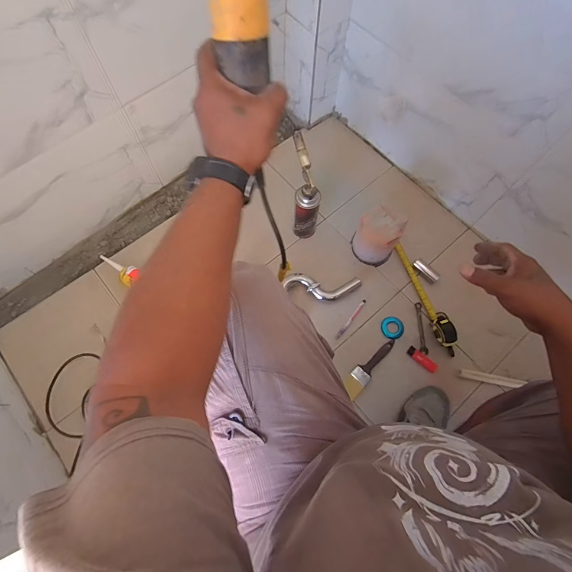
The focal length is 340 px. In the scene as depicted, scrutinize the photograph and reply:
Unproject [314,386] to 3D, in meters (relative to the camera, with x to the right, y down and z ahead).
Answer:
(0.036, 0.128, 0.434)

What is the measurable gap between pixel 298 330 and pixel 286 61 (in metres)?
0.923

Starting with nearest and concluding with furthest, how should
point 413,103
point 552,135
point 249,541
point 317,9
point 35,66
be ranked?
point 249,541 < point 35,66 < point 552,135 < point 317,9 < point 413,103

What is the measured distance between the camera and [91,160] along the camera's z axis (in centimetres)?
82.0

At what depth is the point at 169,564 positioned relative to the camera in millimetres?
156

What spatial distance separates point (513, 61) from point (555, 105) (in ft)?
0.406

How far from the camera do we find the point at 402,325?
906mm

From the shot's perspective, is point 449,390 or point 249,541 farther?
point 449,390

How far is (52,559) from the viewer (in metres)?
0.162

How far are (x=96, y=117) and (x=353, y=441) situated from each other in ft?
2.674

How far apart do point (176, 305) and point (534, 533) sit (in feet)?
1.126

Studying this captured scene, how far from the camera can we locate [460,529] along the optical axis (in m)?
0.265

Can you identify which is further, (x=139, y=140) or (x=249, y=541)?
(x=139, y=140)

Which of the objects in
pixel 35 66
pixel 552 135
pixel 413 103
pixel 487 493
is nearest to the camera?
pixel 487 493

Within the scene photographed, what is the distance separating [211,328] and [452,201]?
3.131ft

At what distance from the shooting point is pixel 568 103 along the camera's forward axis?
2.127ft

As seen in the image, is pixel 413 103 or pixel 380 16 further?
pixel 413 103

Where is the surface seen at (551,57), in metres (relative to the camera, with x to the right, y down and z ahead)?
(0.494, -0.425, 0.635)

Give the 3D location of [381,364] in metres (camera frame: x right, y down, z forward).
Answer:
(0.245, 0.203, 0.877)

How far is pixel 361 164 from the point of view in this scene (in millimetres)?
1081

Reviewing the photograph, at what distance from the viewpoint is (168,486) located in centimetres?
18.9

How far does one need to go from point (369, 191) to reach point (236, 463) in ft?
2.875

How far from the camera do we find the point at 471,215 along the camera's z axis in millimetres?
990
